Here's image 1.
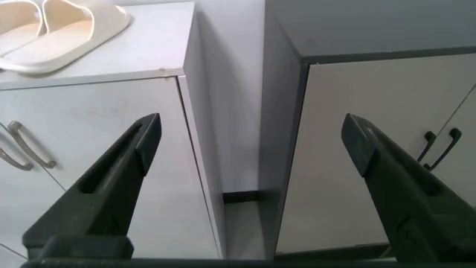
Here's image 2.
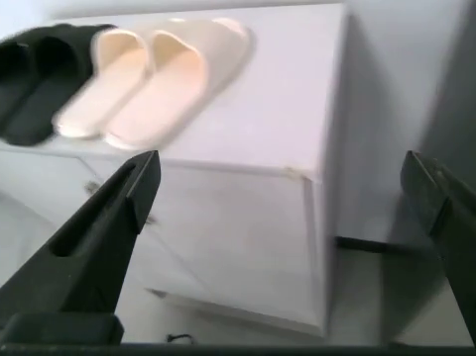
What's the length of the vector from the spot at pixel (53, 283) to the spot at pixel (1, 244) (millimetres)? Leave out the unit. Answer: 1511
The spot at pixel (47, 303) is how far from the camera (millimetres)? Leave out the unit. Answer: 65
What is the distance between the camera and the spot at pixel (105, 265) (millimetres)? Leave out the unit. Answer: 84
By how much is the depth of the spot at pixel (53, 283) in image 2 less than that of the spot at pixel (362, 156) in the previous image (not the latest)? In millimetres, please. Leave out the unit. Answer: 36
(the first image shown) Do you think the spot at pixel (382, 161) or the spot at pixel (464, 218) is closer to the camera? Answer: spot at pixel (464, 218)
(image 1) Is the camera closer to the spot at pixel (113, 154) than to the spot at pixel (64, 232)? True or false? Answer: false
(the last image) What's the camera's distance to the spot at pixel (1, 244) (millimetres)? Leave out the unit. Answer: 1289
